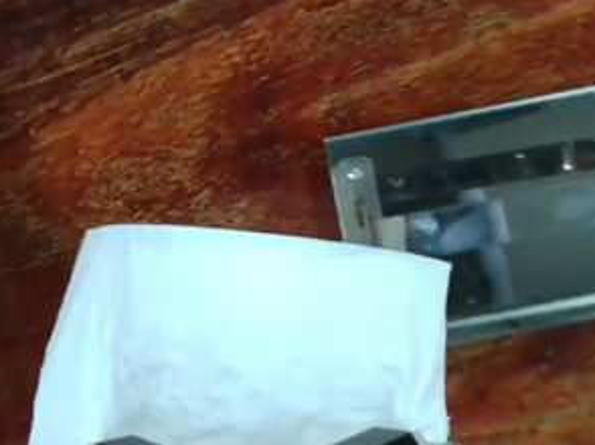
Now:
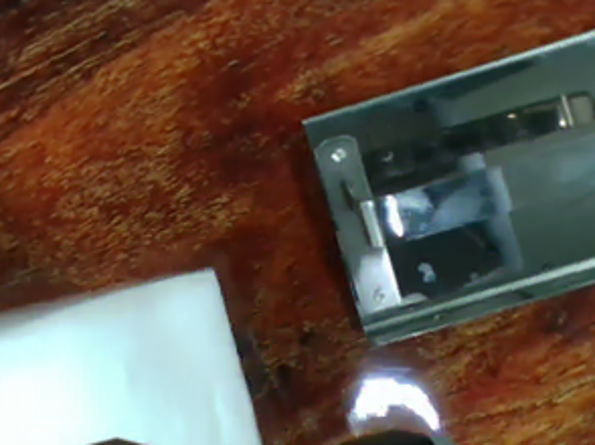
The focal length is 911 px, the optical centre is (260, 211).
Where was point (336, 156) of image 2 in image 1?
[353, 175]
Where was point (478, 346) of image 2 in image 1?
[469, 369]
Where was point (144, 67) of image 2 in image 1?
[181, 74]
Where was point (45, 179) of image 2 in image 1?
[76, 168]
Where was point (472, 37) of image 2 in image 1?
[490, 77]
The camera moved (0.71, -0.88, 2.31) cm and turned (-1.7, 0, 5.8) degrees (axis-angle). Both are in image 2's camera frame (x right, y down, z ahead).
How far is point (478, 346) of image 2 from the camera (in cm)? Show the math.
Same point in image 1: (469, 369)
Lens distortion: small
With the camera's turn undone = (469, 369) rotated by (1.7, 0, -5.8) degrees = (482, 320)
Shift in y = 320 - 346 = -26 px
Pixels from centre = 320 - 211 = 109 px
Depth = (focal length * move down - pixels from centre * move ahead) / shift = (911 * (-0.88) - 109 * 2.31) / (-26) = (-801.68 - 251.79) / (-26) = -1053.47 / (-26) = 40.5 cm
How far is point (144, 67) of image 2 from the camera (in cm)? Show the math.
Same point in image 1: (181, 74)
Lens distortion: small
With the camera's turn undone = (181, 74) rotated by (1.7, 0, -5.8) degrees = (166, 55)
Shift in x = 166 - 144 = 22 px
Pixels from centre = 166 - 260 = -94 px
Depth = (focal length * move right - pixels from centre * move ahead) / shift = (911 * 0.71 - (-94) * 2.31) / 22 = (646.81 - (-217.14)) / 22 = 863.95 / 22 = 39.3 cm
